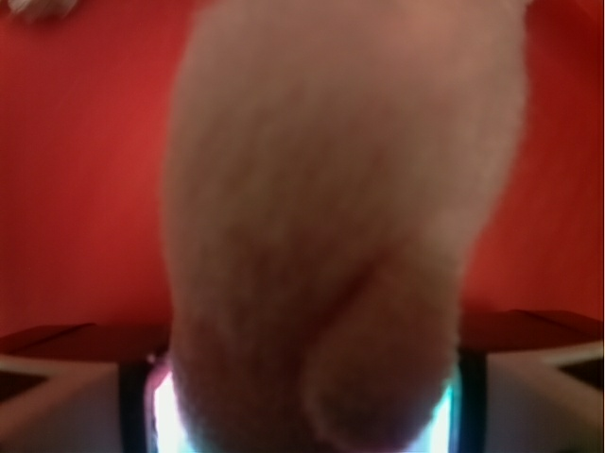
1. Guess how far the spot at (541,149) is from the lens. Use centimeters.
7.2 centimeters
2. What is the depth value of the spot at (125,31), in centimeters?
6.9 centimeters
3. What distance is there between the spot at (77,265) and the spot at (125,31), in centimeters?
5.5 centimeters
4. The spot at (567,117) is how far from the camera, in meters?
0.073 meters
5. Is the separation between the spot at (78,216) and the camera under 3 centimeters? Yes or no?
no
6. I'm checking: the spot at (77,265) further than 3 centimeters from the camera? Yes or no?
yes
